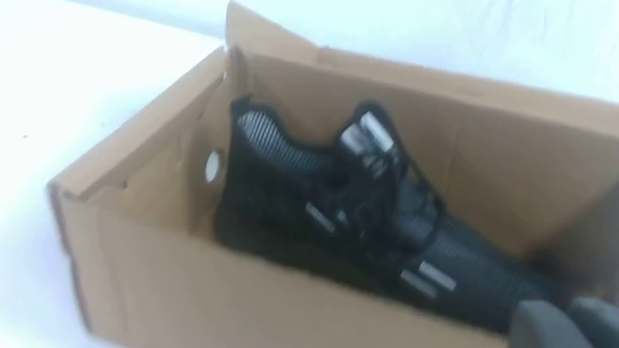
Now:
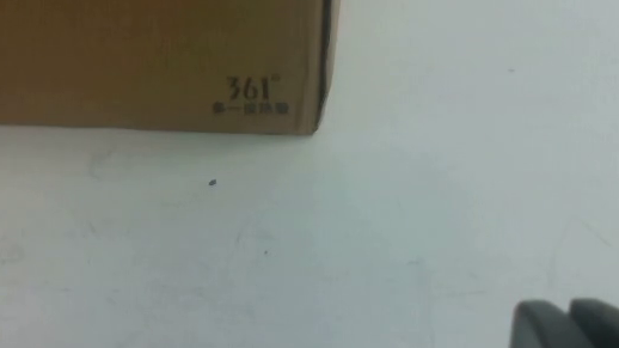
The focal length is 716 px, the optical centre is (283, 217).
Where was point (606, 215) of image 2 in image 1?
out of view
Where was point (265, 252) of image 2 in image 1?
out of view
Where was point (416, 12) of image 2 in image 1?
out of view
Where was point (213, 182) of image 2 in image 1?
out of view
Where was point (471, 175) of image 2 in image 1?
out of view
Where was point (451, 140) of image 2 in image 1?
out of view
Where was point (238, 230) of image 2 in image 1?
out of view
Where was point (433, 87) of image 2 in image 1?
out of view
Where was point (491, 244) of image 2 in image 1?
out of view
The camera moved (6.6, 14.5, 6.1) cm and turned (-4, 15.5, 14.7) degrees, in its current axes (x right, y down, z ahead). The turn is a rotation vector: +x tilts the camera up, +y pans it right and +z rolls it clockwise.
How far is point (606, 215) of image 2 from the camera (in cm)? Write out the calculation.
Match in image 1: out of view, so can't triangulate
Depth by eye ≈ 30.9 cm
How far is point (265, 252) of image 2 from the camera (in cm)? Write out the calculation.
Match in image 1: out of view, so can't triangulate
Depth by eye ≈ 29.8 cm
